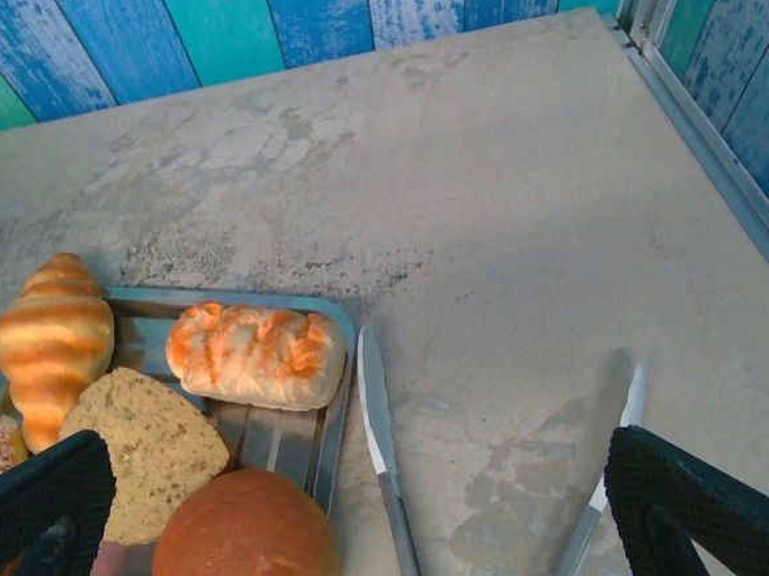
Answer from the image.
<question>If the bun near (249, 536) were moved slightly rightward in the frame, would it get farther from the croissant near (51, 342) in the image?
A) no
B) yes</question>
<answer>B</answer>
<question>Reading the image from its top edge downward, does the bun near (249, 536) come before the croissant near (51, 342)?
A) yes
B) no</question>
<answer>B</answer>
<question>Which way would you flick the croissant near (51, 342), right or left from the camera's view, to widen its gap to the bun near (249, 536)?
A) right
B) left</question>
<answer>B</answer>
